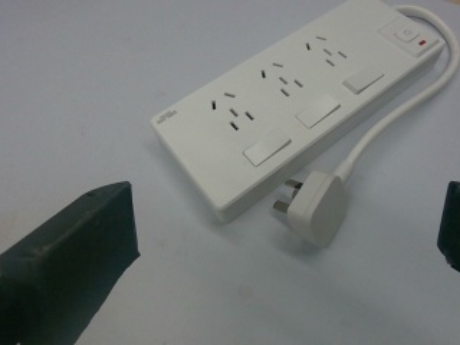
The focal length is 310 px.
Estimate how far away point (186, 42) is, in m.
0.282
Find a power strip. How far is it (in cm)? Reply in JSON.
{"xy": [243, 132], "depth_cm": 20.3}
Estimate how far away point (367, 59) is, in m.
0.227
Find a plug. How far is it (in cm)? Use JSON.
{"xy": [315, 212], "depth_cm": 16.6}
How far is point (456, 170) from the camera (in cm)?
21.1
